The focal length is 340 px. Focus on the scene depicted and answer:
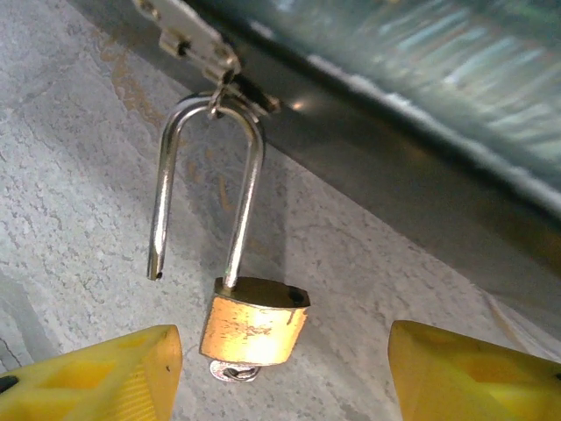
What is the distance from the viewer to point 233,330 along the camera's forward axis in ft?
0.298

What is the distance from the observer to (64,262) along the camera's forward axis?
0.140 metres

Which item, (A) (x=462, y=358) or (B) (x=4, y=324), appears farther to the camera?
(B) (x=4, y=324)

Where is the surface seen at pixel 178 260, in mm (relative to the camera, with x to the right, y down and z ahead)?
(-40, 19, 131)

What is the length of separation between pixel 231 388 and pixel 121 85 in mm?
130

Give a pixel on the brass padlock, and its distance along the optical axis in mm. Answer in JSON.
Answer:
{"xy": [253, 329], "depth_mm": 91}

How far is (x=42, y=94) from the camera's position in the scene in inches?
5.98

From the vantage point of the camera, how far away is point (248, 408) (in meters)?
0.120

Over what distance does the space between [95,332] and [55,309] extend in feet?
0.068

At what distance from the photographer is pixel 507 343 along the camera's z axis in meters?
0.109

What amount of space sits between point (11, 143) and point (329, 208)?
144 mm

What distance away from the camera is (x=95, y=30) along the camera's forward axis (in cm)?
15.1

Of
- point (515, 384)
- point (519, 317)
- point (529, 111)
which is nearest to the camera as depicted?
point (529, 111)

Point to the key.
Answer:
(235, 372)

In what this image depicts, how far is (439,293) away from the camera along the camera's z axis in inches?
4.49

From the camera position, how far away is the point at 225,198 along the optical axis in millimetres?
131

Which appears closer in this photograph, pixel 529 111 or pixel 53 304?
pixel 529 111

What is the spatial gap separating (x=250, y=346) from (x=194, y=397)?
0.168 feet

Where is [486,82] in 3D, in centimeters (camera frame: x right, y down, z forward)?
(2.3, -1.5, 3.9)
